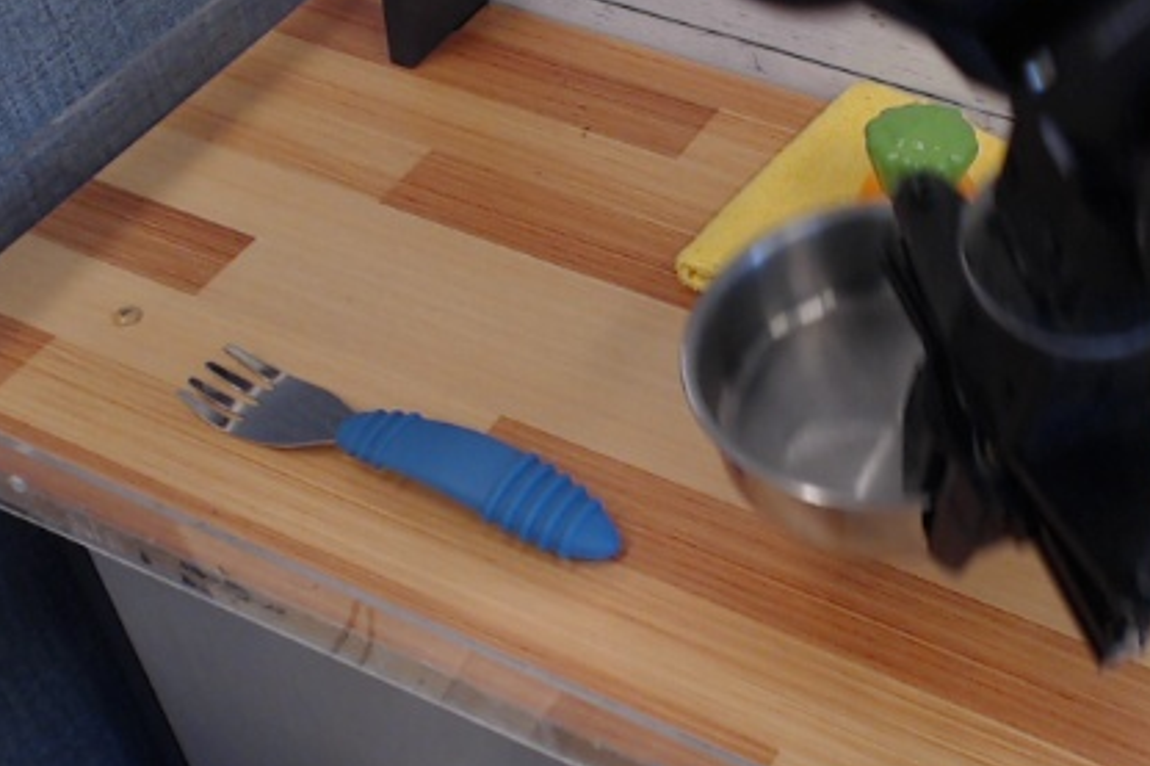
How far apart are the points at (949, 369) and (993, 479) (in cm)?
2.5
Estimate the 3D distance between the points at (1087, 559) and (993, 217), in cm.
6.7
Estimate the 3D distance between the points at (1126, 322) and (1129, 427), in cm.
4.7
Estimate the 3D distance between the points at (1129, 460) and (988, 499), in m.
0.029
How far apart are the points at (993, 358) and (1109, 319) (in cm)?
3.4
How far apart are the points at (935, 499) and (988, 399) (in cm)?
6.6
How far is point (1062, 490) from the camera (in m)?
0.309
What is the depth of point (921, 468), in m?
0.357
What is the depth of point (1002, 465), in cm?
32.7
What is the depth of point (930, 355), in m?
0.338
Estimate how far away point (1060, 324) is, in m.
0.274
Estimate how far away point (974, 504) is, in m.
0.331
